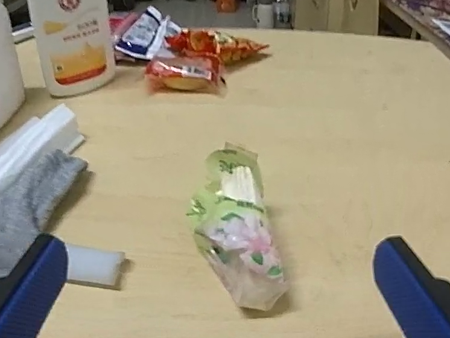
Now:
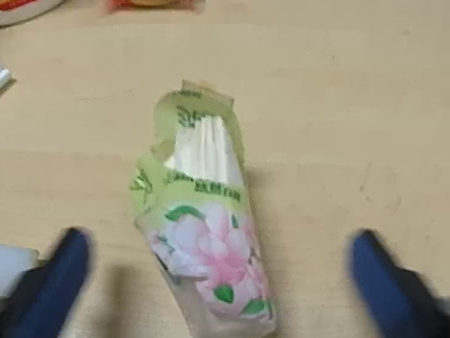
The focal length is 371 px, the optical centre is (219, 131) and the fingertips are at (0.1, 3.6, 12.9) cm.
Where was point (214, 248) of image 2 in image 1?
[251, 234]
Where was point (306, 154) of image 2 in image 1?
[306, 196]
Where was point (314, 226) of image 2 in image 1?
[312, 239]
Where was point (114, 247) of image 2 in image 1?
[175, 254]
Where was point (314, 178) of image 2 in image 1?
[311, 211]
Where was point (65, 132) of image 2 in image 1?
[130, 180]
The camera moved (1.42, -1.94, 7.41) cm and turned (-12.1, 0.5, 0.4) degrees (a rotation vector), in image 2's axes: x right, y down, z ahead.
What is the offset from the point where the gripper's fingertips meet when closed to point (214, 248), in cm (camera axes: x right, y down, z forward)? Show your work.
Same point in image 1: (251, 234)
Lens distortion: small
Corrected for the turn = (251, 234) rotated by (12.1, -0.5, -0.4) degrees = (247, 153)
Parallax in y = 153 − 248 = -95 px
Pixels from centre = 153 − 131 = 22 px
Depth = (focal length × move down − pixels from centre × move ahead) ÷ parallax = (371 × (-1.94) − 22 × 7.41) ÷ (-95) = (-719.74 − 163.02) ÷ (-95) = -882.76 ÷ (-95) = 9.3 cm
Right of the camera = (x − centre x) × depth ÷ focal length = (214 − 219) × 9.3 ÷ 371 = -0.1 cm
Down from the camera = (y − centre y) × depth ÷ focal length = (248 − 131) × 9.3 ÷ 371 = 2.9 cm
From the fingertips = (right, down, depth) − fingertips = (-0.1, 2.9, 9.3) − (0.1, 3.6, 12.9) = (-0.2, -0.7, -3.6) cm
Between the fingers? maybe
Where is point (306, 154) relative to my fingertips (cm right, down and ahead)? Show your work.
Same point in image 1: (306, 196)
Lens distortion: small
Corrected for the turn = (306, 196) rotated by (12.1, -0.5, -0.4) degrees = (302, 116)
Parallax in y = 116 − 154 = -38 px
Pixels from centre = 116 − 131 = -15 px
Depth = (focal length × move down − pixels from centre × move ahead) ÷ parallax = (371 × (-1.94) − (-15) × 7.41) ÷ (-38) = (-719.74 − (-111.15)) ÷ (-38) = -608.59 ÷ (-38) = 16.0 cm
Right of the camera = (x − centre x) × depth ÷ focal length = (306 − 219) × 16.0 ÷ 371 = 3.8 cm
Down from the camera = (y − centre y) × depth ÷ focal length = (154 − 131) × 16.0 ÷ 371 = 1.0 cm
From the fingertips = (right, down, depth) − fingertips = (3.8, 1.0, 16.0) − (0.1, 3.6, 12.9) = (3.7, -2.6, 3.1) cm
Between the fingers? no
